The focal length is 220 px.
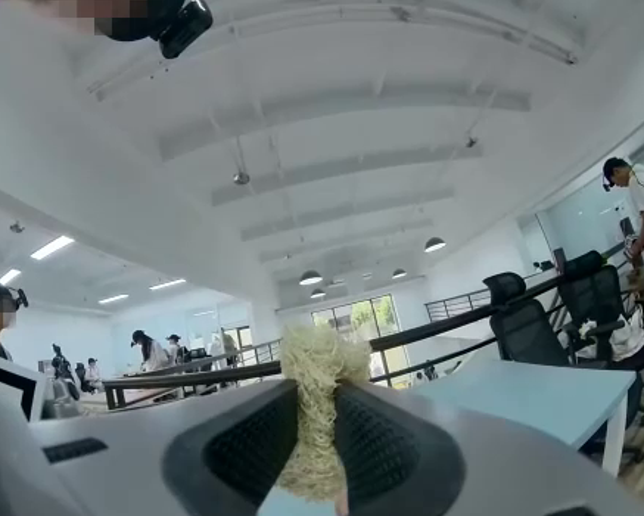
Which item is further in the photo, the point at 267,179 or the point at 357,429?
the point at 267,179

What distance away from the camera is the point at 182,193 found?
3.023 m

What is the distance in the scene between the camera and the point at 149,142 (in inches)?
88.35

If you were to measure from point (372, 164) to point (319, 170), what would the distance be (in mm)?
989

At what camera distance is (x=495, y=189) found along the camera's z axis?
4.090m

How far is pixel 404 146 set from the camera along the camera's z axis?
367.6cm

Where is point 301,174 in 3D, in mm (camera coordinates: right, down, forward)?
(-364, -1495, 3810)

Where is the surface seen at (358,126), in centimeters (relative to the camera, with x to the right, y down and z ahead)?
(56.7, -200.8, 307.0)

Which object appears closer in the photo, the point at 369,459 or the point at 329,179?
the point at 369,459

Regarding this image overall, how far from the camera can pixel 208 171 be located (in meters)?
3.092

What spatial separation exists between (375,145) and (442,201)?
288.8 cm

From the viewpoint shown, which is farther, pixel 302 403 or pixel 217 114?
pixel 217 114

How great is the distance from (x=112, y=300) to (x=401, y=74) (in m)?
7.521

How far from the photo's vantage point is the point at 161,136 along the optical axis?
224.3cm

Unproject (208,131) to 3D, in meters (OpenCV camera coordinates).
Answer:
(-1.456, -1.649, 2.452)

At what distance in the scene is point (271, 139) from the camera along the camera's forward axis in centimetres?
282.4

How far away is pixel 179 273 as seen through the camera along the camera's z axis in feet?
8.954

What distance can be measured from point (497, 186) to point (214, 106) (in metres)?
5.441

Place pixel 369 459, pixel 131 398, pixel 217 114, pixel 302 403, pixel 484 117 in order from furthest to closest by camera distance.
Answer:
pixel 484 117 → pixel 217 114 → pixel 131 398 → pixel 302 403 → pixel 369 459

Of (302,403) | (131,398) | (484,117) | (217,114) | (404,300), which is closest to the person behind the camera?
(302,403)

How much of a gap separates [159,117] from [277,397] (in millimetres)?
3215

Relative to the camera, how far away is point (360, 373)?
0.100 meters

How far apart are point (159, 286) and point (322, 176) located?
4.697m
